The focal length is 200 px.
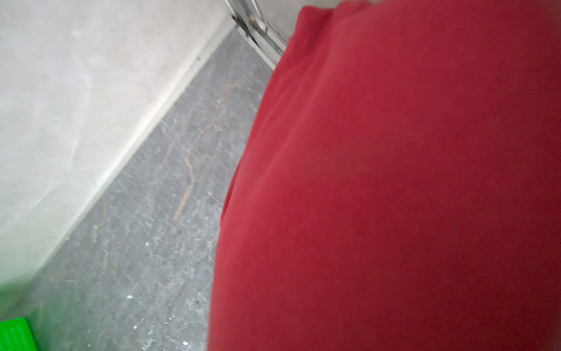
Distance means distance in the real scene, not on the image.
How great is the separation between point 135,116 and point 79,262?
34.7cm

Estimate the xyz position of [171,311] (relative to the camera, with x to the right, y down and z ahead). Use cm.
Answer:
(-17.1, 22.5, 35.0)

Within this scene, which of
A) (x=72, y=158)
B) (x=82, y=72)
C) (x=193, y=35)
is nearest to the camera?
(x=82, y=72)

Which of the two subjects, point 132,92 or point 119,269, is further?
point 119,269

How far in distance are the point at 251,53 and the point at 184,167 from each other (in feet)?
0.712

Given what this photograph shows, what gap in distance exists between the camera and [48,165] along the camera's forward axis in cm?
35.6

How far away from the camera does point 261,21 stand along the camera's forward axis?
1.219 feet

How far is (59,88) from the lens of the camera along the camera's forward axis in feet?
0.939

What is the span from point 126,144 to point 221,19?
30.5 cm

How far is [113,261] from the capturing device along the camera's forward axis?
0.411 m

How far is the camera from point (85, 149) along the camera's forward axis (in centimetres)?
37.6

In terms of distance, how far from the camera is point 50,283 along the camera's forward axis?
48.8cm

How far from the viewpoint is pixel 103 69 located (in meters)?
0.303

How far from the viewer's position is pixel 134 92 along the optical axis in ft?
1.170

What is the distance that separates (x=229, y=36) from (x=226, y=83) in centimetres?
7.7

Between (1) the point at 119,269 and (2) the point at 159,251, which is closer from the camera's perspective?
(2) the point at 159,251

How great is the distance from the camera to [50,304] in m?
0.483

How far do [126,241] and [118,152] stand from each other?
17.8 cm

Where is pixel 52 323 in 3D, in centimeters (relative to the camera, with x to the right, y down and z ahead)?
(-52.4, 33.8, 47.6)

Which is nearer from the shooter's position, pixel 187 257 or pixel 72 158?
pixel 187 257

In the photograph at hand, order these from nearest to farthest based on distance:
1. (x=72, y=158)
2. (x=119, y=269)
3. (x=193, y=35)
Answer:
1. (x=193, y=35)
2. (x=72, y=158)
3. (x=119, y=269)

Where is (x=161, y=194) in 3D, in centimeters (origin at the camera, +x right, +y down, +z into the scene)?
(-20.3, 3.3, 37.5)

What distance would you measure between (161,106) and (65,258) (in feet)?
1.390
